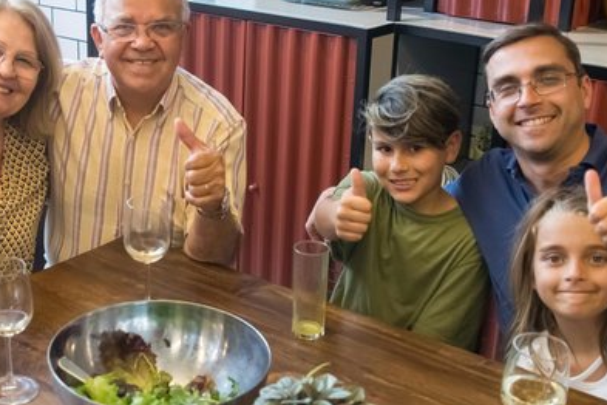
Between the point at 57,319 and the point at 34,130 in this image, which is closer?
the point at 57,319

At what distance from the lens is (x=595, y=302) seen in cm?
165

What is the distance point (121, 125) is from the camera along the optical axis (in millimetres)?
2095

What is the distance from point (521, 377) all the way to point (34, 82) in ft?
3.83

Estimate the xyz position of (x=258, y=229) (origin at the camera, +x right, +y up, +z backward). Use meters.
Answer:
(-0.15, -0.09, -3.16)

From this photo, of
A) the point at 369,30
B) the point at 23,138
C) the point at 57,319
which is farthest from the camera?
the point at 369,30

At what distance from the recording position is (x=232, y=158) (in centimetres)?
214

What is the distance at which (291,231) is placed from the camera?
3.09 metres

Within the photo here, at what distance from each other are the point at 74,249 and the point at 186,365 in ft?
2.51

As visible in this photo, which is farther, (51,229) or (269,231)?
(269,231)

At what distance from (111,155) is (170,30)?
31cm

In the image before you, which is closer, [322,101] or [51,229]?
[51,229]

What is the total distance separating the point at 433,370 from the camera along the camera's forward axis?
5.05 ft

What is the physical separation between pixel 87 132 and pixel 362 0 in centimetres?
120

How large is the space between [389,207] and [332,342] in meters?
0.48

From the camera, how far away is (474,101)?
3171 millimetres

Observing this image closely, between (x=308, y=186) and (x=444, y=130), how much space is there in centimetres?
108

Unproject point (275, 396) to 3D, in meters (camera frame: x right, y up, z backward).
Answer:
(-0.03, -0.23, -1.12)

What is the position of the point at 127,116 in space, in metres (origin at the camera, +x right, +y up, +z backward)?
(-0.40, 0.19, -2.11)

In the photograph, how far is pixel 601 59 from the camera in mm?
2461

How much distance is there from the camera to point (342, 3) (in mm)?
2976

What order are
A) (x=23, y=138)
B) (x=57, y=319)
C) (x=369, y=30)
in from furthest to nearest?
(x=369, y=30) → (x=23, y=138) → (x=57, y=319)

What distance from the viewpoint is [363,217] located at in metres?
1.87
